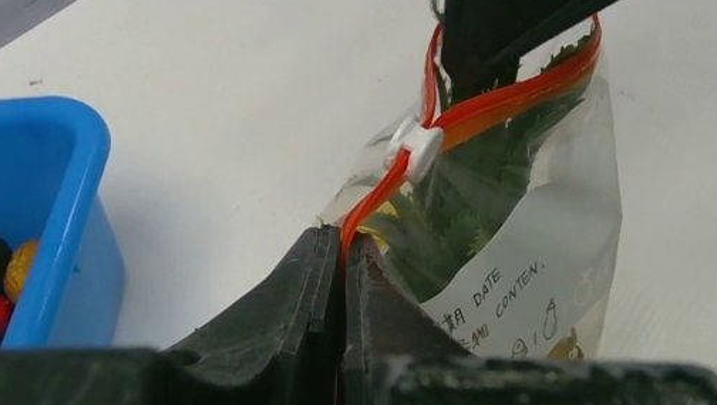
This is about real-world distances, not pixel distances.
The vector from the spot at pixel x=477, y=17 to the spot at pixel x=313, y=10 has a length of 17.0 in.
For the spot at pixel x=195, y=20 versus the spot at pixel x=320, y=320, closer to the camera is the spot at pixel x=320, y=320.
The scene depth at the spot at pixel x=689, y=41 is 19.9 in.
